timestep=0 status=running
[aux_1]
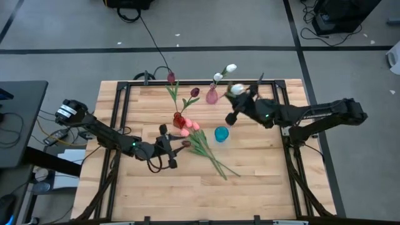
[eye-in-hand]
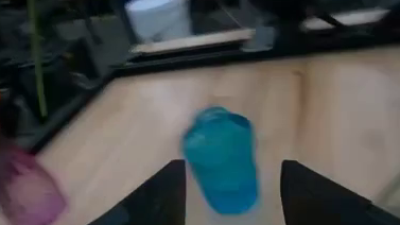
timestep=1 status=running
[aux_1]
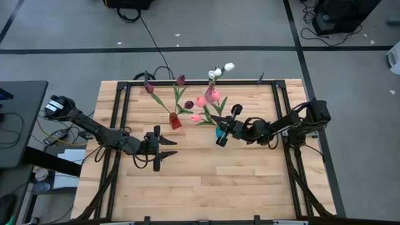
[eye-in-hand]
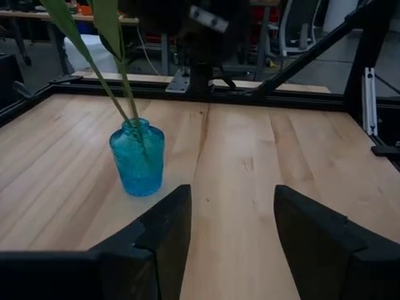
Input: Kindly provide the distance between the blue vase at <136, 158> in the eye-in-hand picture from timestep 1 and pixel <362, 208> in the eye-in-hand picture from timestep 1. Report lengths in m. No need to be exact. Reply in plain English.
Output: The blue vase at <136, 158> in the eye-in-hand picture from timestep 1 and pixel <362, 208> in the eye-in-hand picture from timestep 1 sit about 0.31 meters from each other.
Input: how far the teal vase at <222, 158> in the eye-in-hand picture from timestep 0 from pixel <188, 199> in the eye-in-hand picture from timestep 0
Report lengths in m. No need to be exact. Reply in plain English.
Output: Straight-line distance, the teal vase at <222, 158> in the eye-in-hand picture from timestep 0 to pixel <188, 199> in the eye-in-hand picture from timestep 0: 0.09 meters.
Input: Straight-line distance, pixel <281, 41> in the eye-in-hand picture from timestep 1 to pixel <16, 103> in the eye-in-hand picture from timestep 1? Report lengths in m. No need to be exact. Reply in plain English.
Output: A straight line from pixel <281, 41> in the eye-in-hand picture from timestep 1 to pixel <16, 103> in the eye-in-hand picture from timestep 1 would be 2.68 meters long.
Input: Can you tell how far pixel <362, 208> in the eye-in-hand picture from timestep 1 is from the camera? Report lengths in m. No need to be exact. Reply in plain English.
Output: The camera sees pixel <362, 208> in the eye-in-hand picture from timestep 1 at a depth of 0.36 meters.
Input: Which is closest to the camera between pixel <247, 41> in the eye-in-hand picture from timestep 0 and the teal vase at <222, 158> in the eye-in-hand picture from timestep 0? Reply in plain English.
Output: From the camera's viewpoint, the closer of pixel <247, 41> in the eye-in-hand picture from timestep 0 and the teal vase at <222, 158> in the eye-in-hand picture from timestep 0 is the teal vase at <222, 158> in the eye-in-hand picture from timestep 0.
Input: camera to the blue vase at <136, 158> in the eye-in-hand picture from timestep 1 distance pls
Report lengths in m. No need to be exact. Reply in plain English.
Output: The blue vase at <136, 158> in the eye-in-hand picture from timestep 1 appears at a camera distance of 0.33 meters.
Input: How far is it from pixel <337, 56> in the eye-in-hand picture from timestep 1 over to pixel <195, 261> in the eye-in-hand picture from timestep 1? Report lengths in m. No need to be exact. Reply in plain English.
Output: From pixel <337, 56> in the eye-in-hand picture from timestep 1 to pixel <195, 261> in the eye-in-hand picture from timestep 1 it is 4.15 meters.
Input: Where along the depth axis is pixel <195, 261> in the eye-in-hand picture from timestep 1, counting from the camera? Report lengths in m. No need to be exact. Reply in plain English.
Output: Pixel <195, 261> in the eye-in-hand picture from timestep 1 sits 0.29 meters from the camera.
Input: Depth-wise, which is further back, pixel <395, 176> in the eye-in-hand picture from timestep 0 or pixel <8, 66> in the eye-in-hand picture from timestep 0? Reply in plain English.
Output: Checking pixel <395, 176> in the eye-in-hand picture from timestep 0 against pixel <8, 66> in the eye-in-hand picture from timestep 0, the farther from the camera turns out to be pixel <8, 66> in the eye-in-hand picture from timestep 0.
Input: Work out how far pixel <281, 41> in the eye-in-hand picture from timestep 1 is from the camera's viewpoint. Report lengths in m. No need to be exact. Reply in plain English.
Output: The camera depth at pixel <281, 41> in the eye-in-hand picture from timestep 1 is 2.74 meters.
